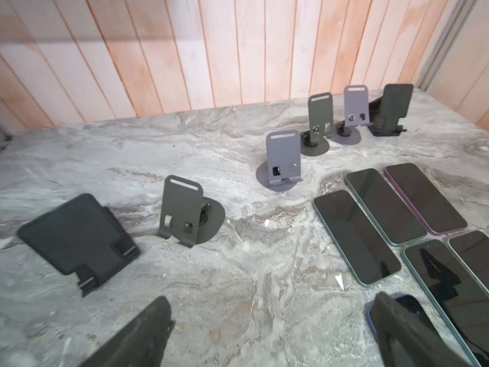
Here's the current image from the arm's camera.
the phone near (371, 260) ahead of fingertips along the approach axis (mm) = 156
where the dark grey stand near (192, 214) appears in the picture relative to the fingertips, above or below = above
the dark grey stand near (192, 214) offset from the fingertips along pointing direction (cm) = 17.1
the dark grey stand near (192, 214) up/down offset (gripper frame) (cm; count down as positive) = 6.8
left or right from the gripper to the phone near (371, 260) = right
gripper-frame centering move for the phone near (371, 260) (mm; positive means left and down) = [-143, 132]
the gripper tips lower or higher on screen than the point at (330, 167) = lower
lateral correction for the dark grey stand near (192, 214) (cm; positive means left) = 10.7
